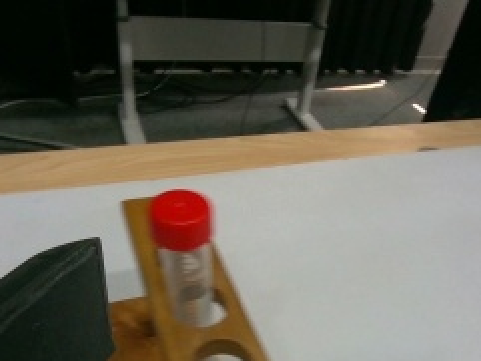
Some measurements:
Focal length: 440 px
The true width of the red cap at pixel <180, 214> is 0.019m.
